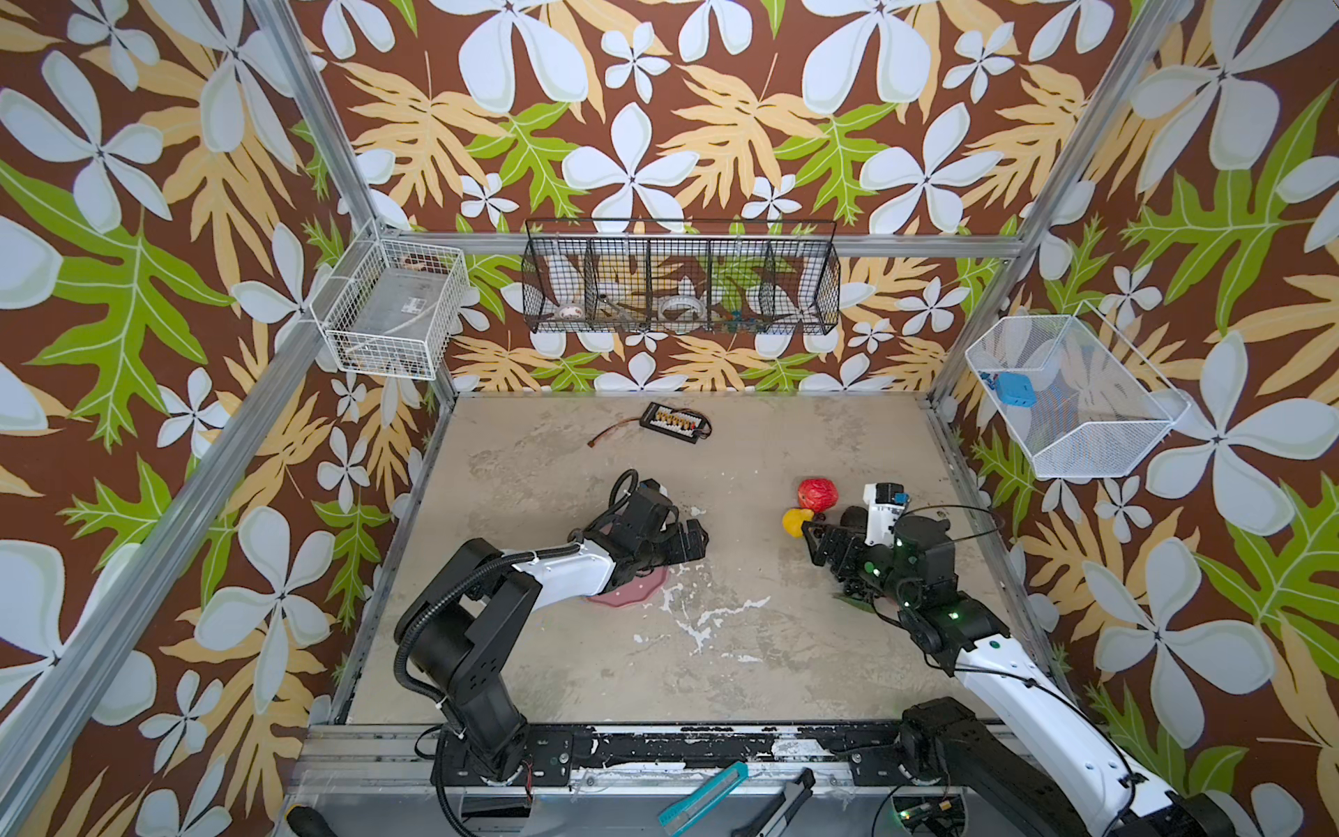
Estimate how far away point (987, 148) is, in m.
0.831
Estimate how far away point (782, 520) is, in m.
0.976
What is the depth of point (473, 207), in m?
0.907
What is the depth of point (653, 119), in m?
0.798
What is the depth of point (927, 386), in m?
1.250
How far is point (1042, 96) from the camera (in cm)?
78.2
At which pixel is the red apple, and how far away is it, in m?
(820, 494), 0.981 m
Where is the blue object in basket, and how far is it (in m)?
(1013, 388), 0.872 m
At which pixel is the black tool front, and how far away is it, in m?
(793, 795), 0.721 m
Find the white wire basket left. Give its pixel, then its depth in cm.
(386, 308), 86.6 cm
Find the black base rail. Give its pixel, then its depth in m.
(708, 753), 0.767 m
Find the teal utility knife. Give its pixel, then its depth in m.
(690, 808), 0.712 m
